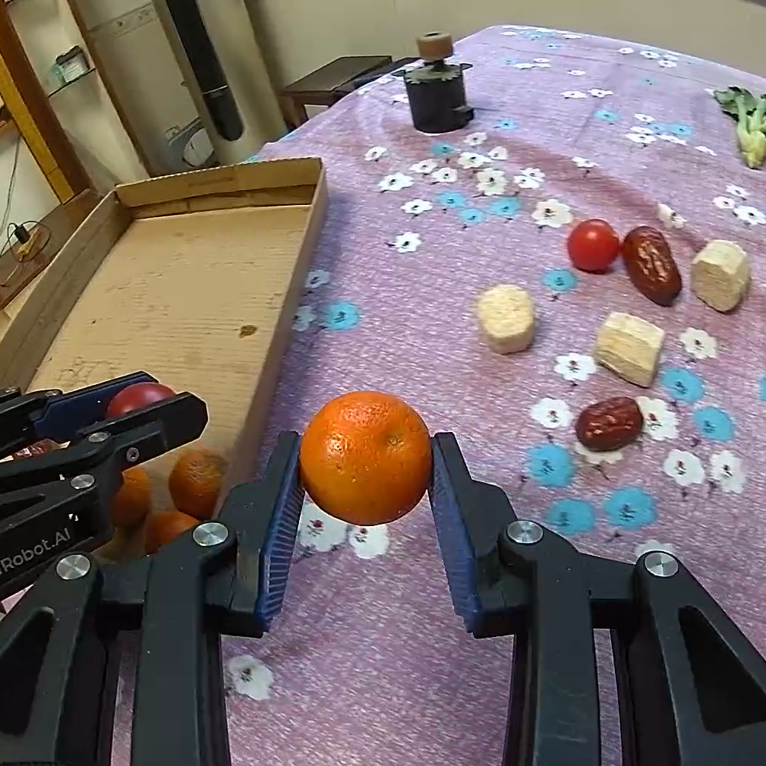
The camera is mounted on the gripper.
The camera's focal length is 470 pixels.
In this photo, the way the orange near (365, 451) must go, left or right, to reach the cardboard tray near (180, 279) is left.
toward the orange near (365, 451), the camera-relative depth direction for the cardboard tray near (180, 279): closer
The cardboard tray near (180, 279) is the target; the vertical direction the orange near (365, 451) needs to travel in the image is up.
